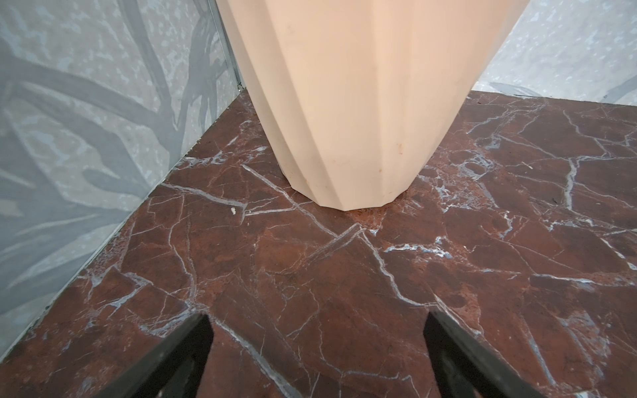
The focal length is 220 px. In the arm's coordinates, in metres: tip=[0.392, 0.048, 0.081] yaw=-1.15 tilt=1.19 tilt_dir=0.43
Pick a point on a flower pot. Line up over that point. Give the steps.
Flower pot: at (345, 103)
Going straight down, the gripper lands at: (320, 354)
Gap right in the picture ≈ 0.015 m
Gap up in the picture ≈ 0.088 m
Picture right, in the arm's axes = (cos(yaw), sin(yaw)) = (cos(-1.15), sin(-1.15)) = (0.408, -0.913)
Picture up, in the arm's axes = (-sin(yaw), cos(yaw)) = (0.913, 0.408)
Move = gap right · picture right + gap up · picture up = 0.015 · (0.408, -0.913) + 0.088 · (0.913, 0.408) = (0.086, 0.022) m
New position = tip + move = (0.392, 0.048) + (0.086, 0.022) = (0.478, 0.070) m
Length of the move = √(0.086² + 0.022²) = 0.089 m
Lined up to begin with (within 0.02 m)? 0.089 ≥ 0.02, so no
